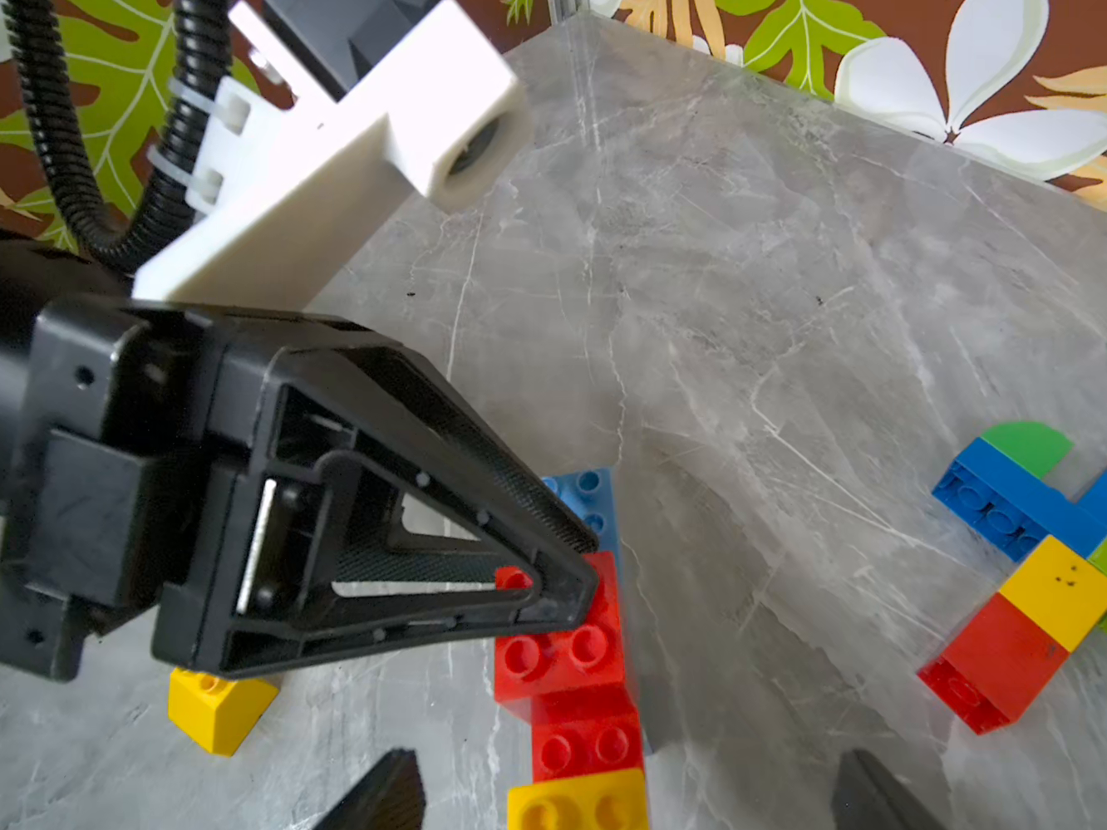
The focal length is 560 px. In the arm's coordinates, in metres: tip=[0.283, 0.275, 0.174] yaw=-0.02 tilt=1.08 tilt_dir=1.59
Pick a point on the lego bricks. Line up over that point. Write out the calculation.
Lego bricks: pixel (574, 656)
Where the gripper would land: (641, 805)
Offset right in the picture ≈ -0.015 m
Offset up in the picture ≈ 0.028 m
Picture right, in the arm's axes = (cos(yaw), sin(yaw)) = (cos(-0.02), sin(-0.02)) = (1.000, -0.020)
Picture up, in the arm's axes = (-sin(yaw), cos(yaw)) = (0.020, 1.000)
Move = offset right * picture right + offset up * picture up = -0.015 * (1.000, -0.020) + 0.028 * (0.020, 1.000) = (-0.014, 0.028) m
Target = tip + move = (0.283, 0.275) + (-0.014, 0.028) = (0.269, 0.303) m
Distance to move = sqrt((-0.014)^2 + 0.028^2) = 0.031 m
Lined up already (within 0.02 m)? 0.031 >= 0.02, so no
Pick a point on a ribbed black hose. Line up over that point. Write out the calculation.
Ribbed black hose: pixel (38, 78)
Where the gripper would land: (641, 805)
Offset right in the picture ≈ -0.137 m
Offset up in the picture ≈ 0.132 m
Picture right, in the arm's axes = (cos(yaw), sin(yaw)) = (cos(-0.02), sin(-0.02)) = (1.000, -0.020)
Picture up, in the arm's axes = (-sin(yaw), cos(yaw)) = (0.020, 1.000)
Move = offset right * picture right + offset up * picture up = -0.137 * (1.000, -0.020) + 0.132 * (0.020, 1.000) = (-0.134, 0.135) m
Target = tip + move = (0.283, 0.275) + (-0.134, 0.135) = (0.149, 0.410) m
Distance to move = sqrt((-0.134)^2 + 0.135^2) = 0.190 m
Lined up already (within 0.02 m)? 0.190 >= 0.02, so no
